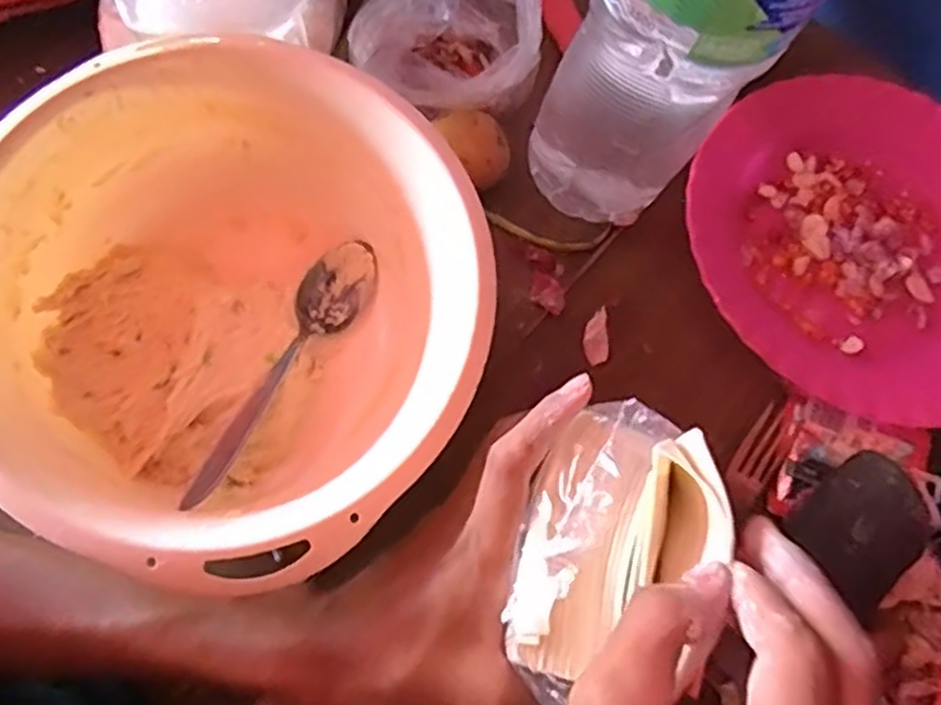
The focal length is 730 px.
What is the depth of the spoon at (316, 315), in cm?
38.4
